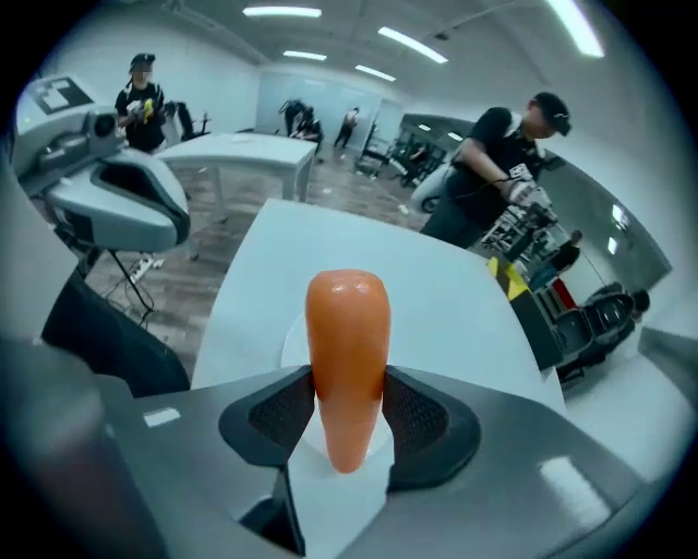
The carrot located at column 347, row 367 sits 8.1cm from the camera.
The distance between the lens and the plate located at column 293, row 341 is 17.9cm.
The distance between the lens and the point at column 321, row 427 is 13.7cm.
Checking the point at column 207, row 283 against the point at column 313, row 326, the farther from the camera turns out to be the point at column 207, row 283.
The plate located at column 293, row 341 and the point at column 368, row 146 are 402.8cm apart.
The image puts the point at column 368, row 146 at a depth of 292.1cm.
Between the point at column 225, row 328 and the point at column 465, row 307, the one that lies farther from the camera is the point at column 465, row 307.
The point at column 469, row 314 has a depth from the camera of 30.9cm.
